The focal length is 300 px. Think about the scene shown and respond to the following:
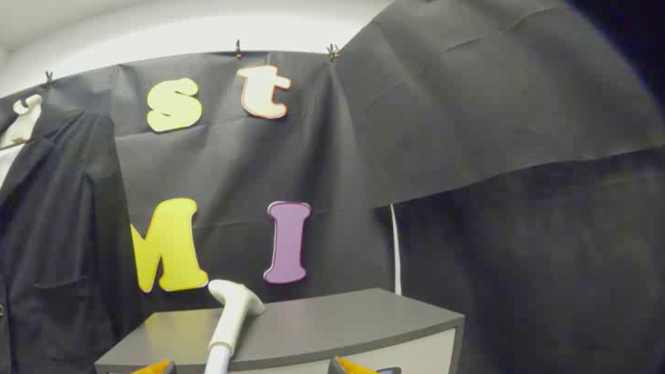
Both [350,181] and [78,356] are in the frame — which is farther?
[350,181]

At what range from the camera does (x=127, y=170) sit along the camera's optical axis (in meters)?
0.939

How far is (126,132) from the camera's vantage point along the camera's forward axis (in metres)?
0.980

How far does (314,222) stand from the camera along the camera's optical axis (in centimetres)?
113.9

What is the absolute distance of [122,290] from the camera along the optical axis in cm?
41.3

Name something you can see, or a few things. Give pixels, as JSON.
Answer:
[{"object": "black cloth wall", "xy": [487, 78]}, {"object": "white shirt", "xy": [6, 166]}]

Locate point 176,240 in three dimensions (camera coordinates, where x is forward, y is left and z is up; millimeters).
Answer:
(930, 547, -206)

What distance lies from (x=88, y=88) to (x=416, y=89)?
1.373m

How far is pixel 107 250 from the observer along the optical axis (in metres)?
0.432

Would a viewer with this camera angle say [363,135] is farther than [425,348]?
Yes

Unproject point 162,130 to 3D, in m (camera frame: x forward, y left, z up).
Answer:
(1.039, 0.649, 0.296)

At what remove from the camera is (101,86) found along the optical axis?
3.274 ft

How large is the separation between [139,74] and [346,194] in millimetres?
1129

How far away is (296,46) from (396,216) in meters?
1.111

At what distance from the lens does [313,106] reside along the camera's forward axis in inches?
51.02

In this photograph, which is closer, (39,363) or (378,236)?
(39,363)

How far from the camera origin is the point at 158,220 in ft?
3.040

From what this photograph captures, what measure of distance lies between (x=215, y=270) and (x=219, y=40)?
4.237 feet
